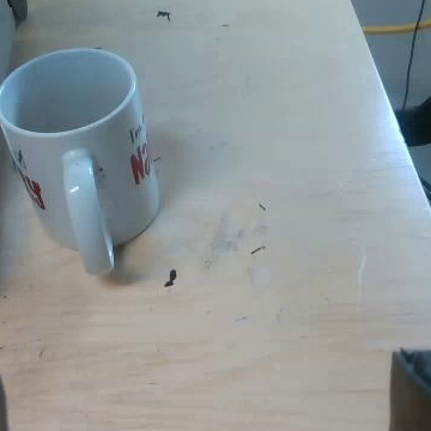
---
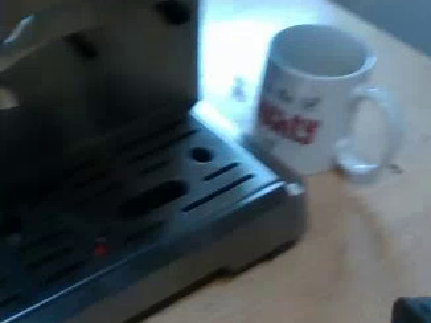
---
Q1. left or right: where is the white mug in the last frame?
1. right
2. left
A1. 1

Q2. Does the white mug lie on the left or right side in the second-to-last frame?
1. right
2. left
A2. 2

